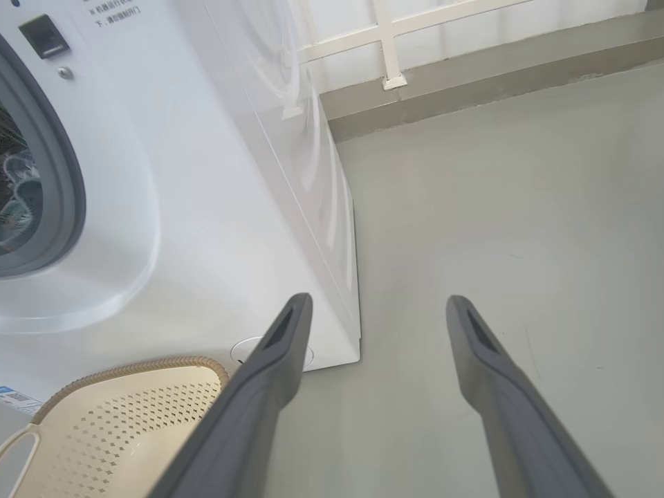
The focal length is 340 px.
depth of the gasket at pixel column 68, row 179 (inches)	11.2
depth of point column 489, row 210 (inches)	22.7
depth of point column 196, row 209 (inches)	11.1
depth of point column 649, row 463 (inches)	10.9
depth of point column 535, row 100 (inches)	30.9
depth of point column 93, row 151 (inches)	10.6
